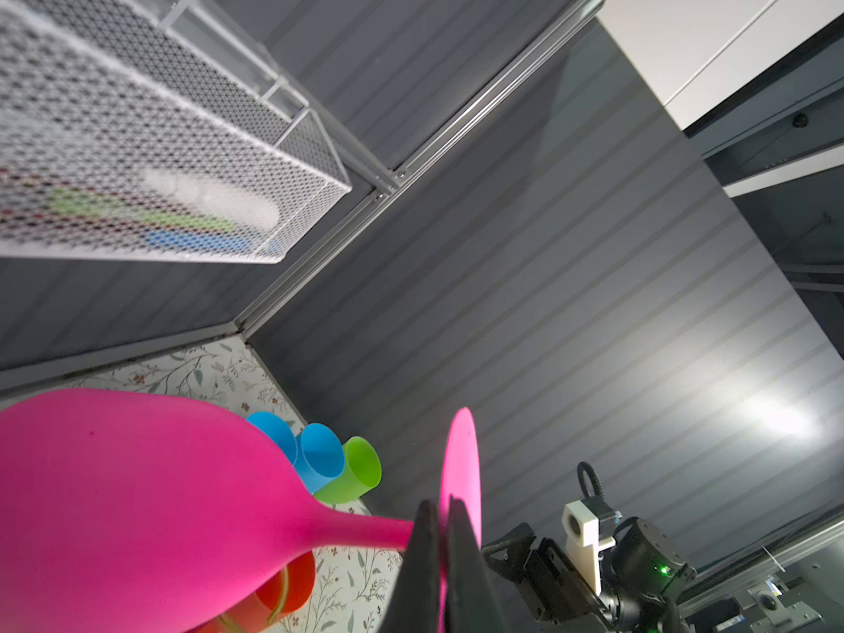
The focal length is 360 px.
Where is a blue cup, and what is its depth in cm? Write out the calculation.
Position in the image: (320, 451)
Opposite edges: (301, 431), (333, 479)
Size in the image = sqrt((333 - 301)^2 + (479 - 431)^2) = 58 px
Actual size ≈ 8.2 cm
Depth = focal length * actual size / size in the image = 360 * 8.2 / 58 = 50.9 cm
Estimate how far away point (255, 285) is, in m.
0.736
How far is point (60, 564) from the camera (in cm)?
9.3
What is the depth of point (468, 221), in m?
0.734
